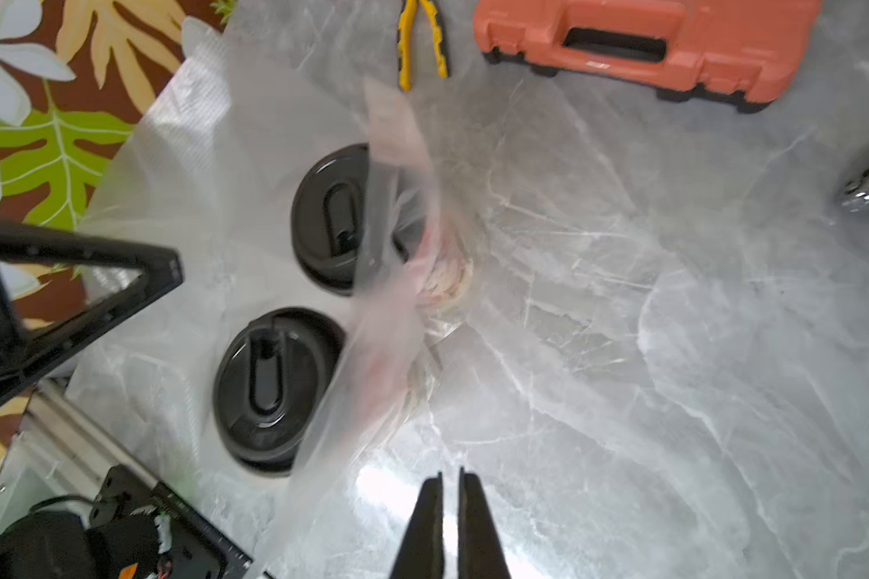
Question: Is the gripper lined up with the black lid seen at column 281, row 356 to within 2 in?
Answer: no

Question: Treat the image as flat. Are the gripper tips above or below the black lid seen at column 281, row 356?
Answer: below

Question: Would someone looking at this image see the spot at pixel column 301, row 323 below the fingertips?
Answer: no

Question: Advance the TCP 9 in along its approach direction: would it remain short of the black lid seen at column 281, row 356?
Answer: no

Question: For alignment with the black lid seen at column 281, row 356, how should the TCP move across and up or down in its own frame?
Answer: left: 3.5 in; down: 1.8 in

